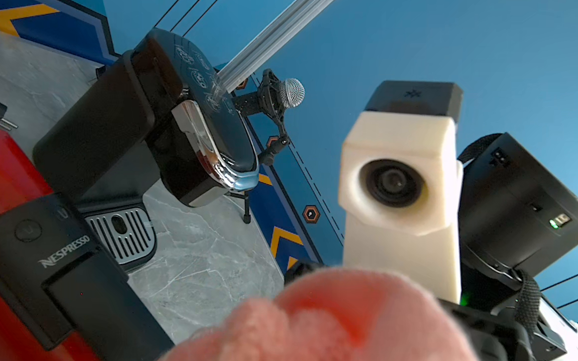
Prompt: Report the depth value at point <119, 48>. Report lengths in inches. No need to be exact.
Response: The camera is 26 inches from point <119, 48>.

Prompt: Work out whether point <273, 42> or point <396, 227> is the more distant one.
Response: My answer is point <273, 42>.

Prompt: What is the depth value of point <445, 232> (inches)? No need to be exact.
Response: Its depth is about 5 inches.

